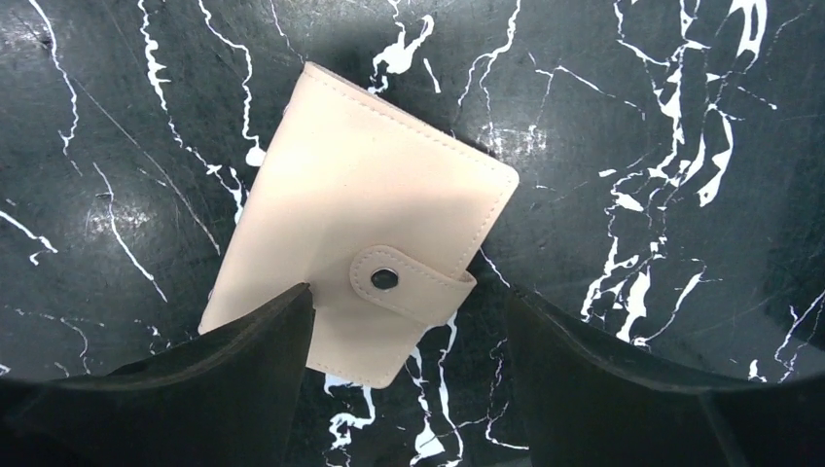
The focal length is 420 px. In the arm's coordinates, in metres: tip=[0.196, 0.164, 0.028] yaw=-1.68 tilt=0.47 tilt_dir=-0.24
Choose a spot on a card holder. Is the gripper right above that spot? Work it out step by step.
Card holder: pixel (379, 198)
Spot straight below the gripper: (407, 289)
Offset right in the picture ~ -0.009 m
Offset up in the picture ~ 0.034 m
Picture right, in the arm's axes = (cos(yaw), sin(yaw)) = (cos(-1.68), sin(-1.68)) = (-0.109, -0.994)
Picture up, in the arm's axes = (-sin(yaw), cos(yaw)) = (0.994, -0.109)
Move = offset right * picture right + offset up * picture up = -0.009 * (-0.109, -0.994) + 0.034 * (0.994, -0.109) = (0.035, 0.005) m
New position = tip + move = (0.196, 0.164) + (0.035, 0.005) = (0.231, 0.169) m
Distance to move = sqrt(0.035**2 + 0.005**2) = 0.035 m
Lined up (within 0.02 m)? 0.035 >= 0.02, so no
